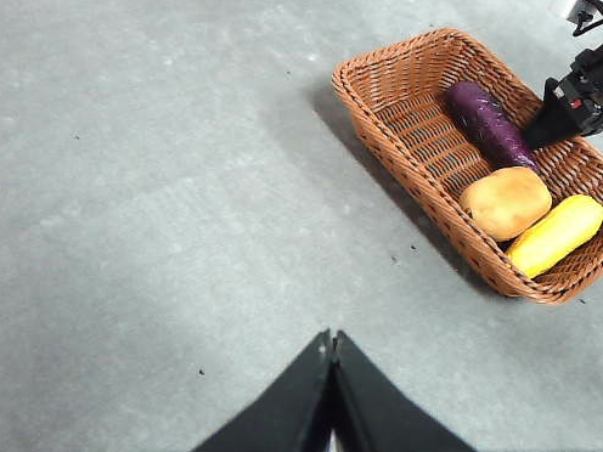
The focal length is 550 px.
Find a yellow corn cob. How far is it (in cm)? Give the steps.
Pixel: (571, 224)
Opposite edges: (543, 218), (570, 251)
Apparent span = √((570 − 543)² + (251 − 218)²) = 43 px
Physical span ≈ 3.6 cm
Depth = focal length × physical span / apparent span = 550 × 3.6 / 43 = 46.0 cm
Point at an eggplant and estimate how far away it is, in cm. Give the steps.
Pixel: (477, 114)
Opposite edges: (475, 143), (506, 118)
Apparent span = √((506 − 475)² + (143 − 118)²) = 40 px
Physical span ≈ 3.9 cm
Depth = focal length × physical span / apparent span = 550 × 3.9 / 40 = 53.6 cm
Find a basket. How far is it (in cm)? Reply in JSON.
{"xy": [390, 88], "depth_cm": 58.6}
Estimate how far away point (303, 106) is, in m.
0.577
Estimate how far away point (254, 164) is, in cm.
51.7
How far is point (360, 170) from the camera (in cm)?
54.2
